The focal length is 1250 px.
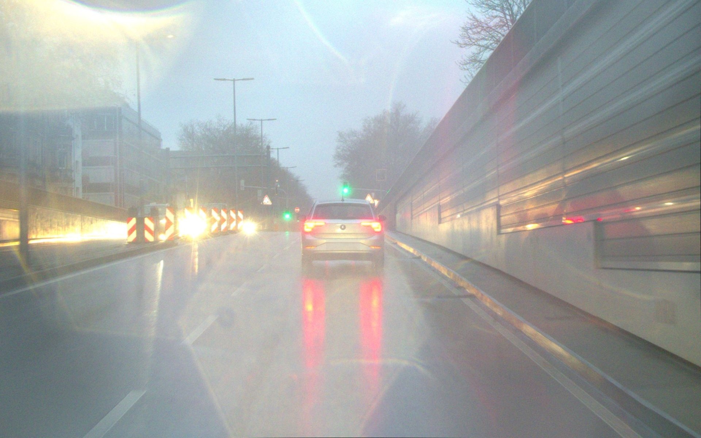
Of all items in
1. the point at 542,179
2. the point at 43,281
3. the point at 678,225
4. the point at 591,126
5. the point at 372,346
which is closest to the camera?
the point at 678,225

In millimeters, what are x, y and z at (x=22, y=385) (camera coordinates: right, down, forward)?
(-2553, 1332, 9815)

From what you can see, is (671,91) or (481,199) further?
(481,199)

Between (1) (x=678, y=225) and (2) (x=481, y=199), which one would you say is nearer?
(1) (x=678, y=225)

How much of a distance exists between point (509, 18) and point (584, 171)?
184 feet

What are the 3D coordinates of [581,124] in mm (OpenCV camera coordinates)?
(2685, -1032, 14421)

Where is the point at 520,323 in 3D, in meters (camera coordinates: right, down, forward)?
(1.94, 1.22, 14.06)

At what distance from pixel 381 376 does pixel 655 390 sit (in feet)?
51.0

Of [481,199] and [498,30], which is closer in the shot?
[481,199]

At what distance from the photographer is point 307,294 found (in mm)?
24429

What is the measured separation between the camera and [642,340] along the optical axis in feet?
37.9

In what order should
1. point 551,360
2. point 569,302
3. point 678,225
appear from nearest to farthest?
1. point 678,225
2. point 551,360
3. point 569,302

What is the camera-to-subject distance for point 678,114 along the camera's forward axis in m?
10.1

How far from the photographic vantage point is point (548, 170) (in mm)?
16866

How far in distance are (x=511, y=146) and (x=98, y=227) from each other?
19026 millimetres

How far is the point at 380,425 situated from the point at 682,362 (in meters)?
3.06

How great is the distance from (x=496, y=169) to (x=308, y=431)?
49.9 feet

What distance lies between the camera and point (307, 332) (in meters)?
24.3

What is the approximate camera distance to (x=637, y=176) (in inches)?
455

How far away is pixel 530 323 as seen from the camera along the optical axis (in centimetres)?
1390

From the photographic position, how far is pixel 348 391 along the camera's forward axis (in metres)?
24.3

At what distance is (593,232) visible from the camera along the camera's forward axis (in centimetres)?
1358

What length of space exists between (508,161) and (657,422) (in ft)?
43.0
